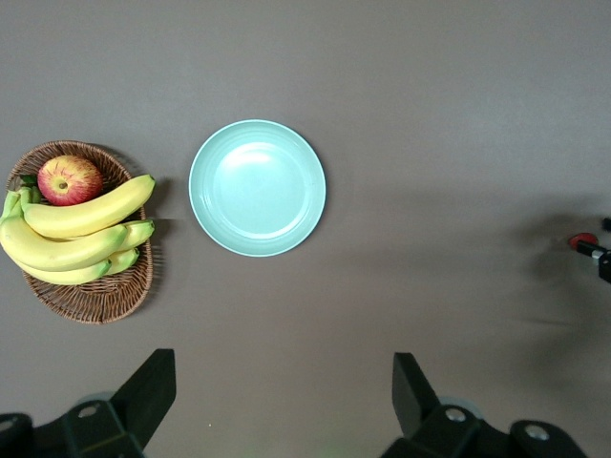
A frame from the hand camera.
how far till the fingertips are even with the pale mint plate located at [258, 188]
(Unit: cm) Number only. 39.9
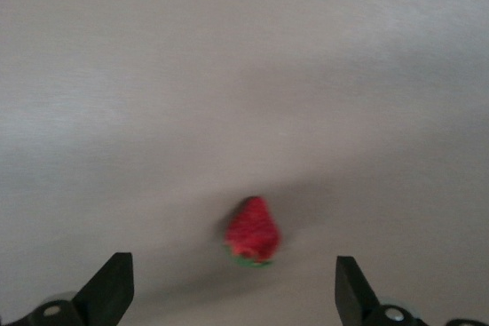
how far till the fingertips are even with the red strawberry located at [252, 238]
(Unit: cm) Number only. 2.5
